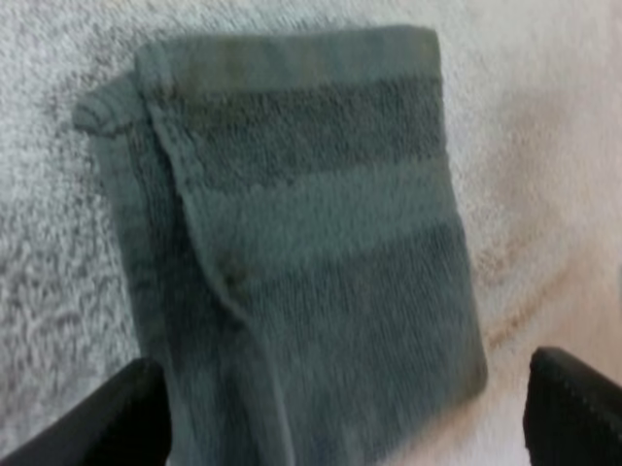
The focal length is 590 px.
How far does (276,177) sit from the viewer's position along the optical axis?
0.193 m

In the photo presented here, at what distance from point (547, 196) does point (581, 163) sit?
57 mm

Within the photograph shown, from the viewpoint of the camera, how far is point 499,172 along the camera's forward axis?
310mm

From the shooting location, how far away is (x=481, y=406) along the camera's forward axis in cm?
29.0

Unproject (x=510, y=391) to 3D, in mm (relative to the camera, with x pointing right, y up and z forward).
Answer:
(98, -77, 312)

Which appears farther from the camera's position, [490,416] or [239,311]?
[490,416]

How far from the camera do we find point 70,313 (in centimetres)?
15.0

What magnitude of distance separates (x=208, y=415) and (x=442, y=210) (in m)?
0.139

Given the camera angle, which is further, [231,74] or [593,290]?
[593,290]

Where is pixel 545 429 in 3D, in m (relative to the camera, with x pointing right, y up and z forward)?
(0.035, -0.029, 0.093)

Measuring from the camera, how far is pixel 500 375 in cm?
30.4

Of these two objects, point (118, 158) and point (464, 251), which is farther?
point (464, 251)

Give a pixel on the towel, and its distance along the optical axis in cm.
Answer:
(312, 233), 20.4 cm

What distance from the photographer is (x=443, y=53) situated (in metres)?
0.276

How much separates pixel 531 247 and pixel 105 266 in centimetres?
24.8

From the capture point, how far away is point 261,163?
0.620 feet

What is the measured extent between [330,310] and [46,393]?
9.6 cm

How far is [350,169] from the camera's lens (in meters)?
0.218
